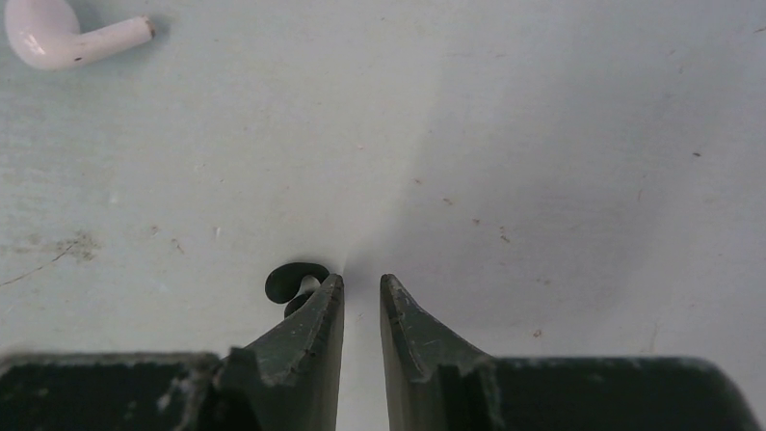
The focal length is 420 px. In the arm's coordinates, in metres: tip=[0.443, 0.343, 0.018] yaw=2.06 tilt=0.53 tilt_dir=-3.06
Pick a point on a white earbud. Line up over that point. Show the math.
White earbud: pixel (49, 43)
Going straight down, the gripper lands at: (353, 270)
Error right in the image: about -0.076 m
Error up in the image: about 0.079 m
Image right, in the arm's axes = (cos(yaw), sin(yaw)) = (cos(2.06), sin(2.06)) = (-0.470, 0.883)
Image up, in the arm's axes = (-sin(yaw), cos(yaw)) = (-0.883, -0.470)
Move = error right * image right + error up * image up = -0.076 * (-0.470, 0.883) + 0.079 * (-0.883, -0.470) = (-0.034, -0.104) m
Goal = tip + move = (0.443, 0.343) + (-0.034, -0.104) = (0.409, 0.239) m
Distance to move = sqrt((-0.034)^2 + (-0.104)^2) = 0.109 m
Already lined up (within 0.02 m)? 0.109 >= 0.02, so no
